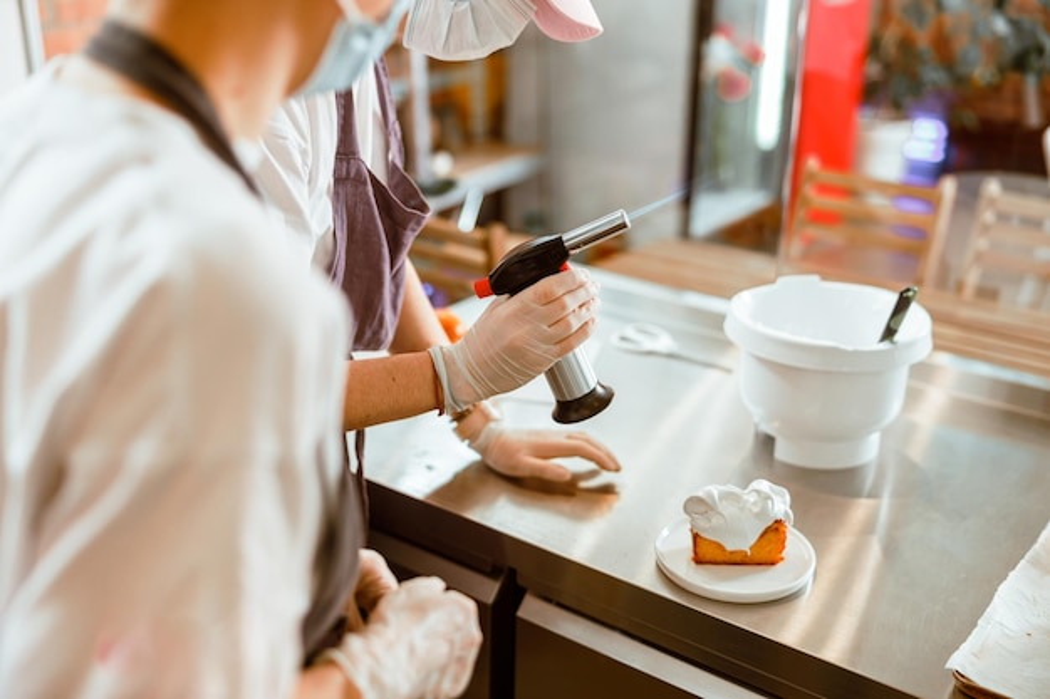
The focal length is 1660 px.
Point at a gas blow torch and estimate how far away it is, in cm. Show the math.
Pixel: (547, 264)
Edges: (549, 235), (574, 421)
Size in pixels = √((574 - 549)² + (421 - 235)²) = 188 px
Actual size ≈ 16.6 cm
Depth = focal length × actual size / size in pixels = 1660 × 16.6 / 188 = 146.6 cm
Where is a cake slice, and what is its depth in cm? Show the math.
Pixel: (740, 523)
Edges: (690, 528), (792, 518)
Size in pixels = √((792 - 690)² + (528 - 518)²) = 102 px
Actual size ≈ 9.1 cm
Depth = focal length × actual size / size in pixels = 1660 × 9.1 / 102 = 148.1 cm
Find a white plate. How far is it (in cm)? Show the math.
Pixel: (735, 574)
Edges: (656, 560), (812, 575)
Size in pixels = √((812 - 656)² + (575 - 560)²) = 157 px
Actual size ≈ 13.8 cm
Depth = focal length × actual size / size in pixels = 1660 × 13.8 / 157 = 145.9 cm
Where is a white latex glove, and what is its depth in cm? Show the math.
Pixel: (517, 339)
Edges: (441, 389), (596, 285)
Size in pixels = √((596 - 441)² + (389 - 285)²) = 187 px
Actual size ≈ 16.3 cm
Depth = focal length × actual size / size in pixels = 1660 × 16.3 / 187 = 144.7 cm
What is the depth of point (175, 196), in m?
1.009
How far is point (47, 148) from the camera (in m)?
1.049
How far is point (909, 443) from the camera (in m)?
1.726
